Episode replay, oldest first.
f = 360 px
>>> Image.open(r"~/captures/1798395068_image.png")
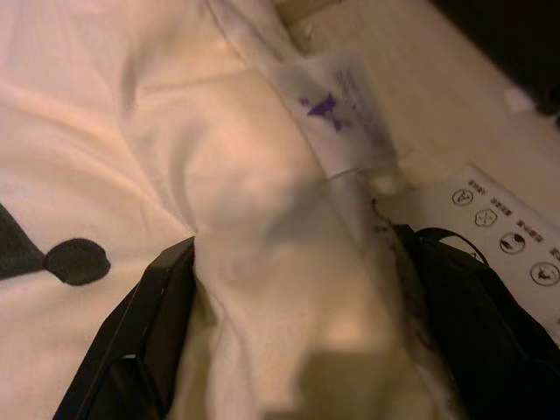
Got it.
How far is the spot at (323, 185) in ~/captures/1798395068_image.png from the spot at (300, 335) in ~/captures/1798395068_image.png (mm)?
roughly 38mm
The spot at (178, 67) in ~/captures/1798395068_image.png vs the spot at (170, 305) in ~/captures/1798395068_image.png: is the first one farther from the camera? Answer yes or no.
yes
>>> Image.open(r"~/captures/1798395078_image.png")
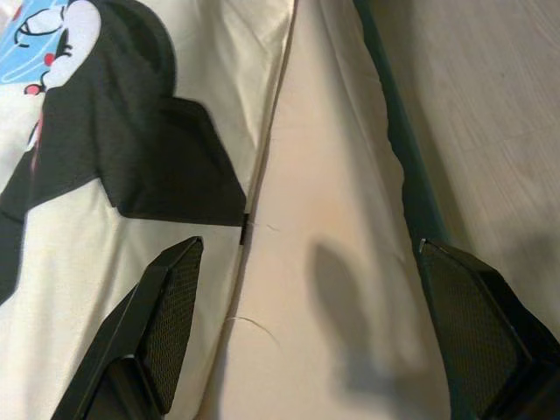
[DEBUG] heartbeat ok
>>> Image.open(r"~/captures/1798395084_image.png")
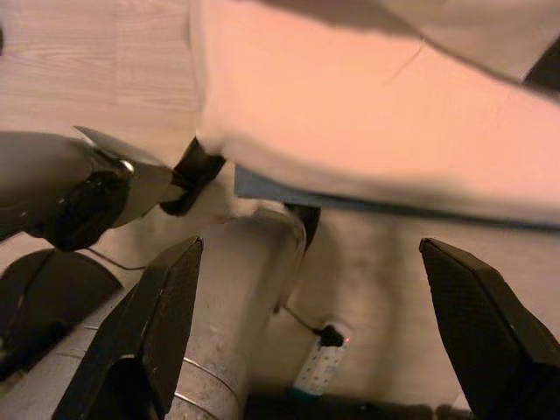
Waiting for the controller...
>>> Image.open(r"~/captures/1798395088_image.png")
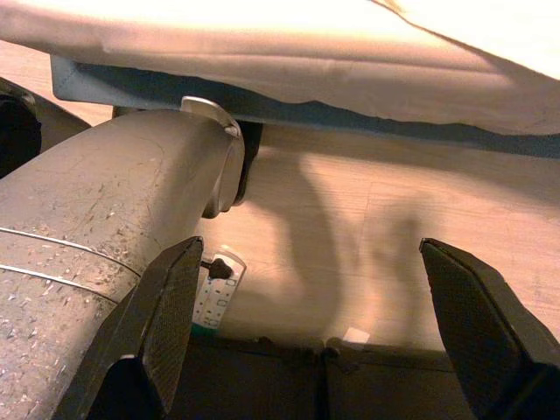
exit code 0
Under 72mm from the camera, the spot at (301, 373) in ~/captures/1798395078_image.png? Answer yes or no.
no
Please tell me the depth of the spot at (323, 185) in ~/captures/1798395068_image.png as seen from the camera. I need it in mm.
roughly 93mm
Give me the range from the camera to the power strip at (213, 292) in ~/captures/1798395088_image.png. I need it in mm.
roughly 671mm
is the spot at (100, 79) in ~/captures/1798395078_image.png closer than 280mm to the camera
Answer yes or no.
yes
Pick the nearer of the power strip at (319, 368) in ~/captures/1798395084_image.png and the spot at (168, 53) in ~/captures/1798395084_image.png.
the spot at (168, 53) in ~/captures/1798395084_image.png
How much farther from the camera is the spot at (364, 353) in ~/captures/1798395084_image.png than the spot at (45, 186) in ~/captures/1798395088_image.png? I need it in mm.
522mm
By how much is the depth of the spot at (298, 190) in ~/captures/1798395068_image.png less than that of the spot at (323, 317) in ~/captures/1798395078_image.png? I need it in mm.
96mm
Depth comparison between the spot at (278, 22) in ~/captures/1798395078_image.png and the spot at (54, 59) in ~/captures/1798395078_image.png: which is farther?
the spot at (278, 22) in ~/captures/1798395078_image.png
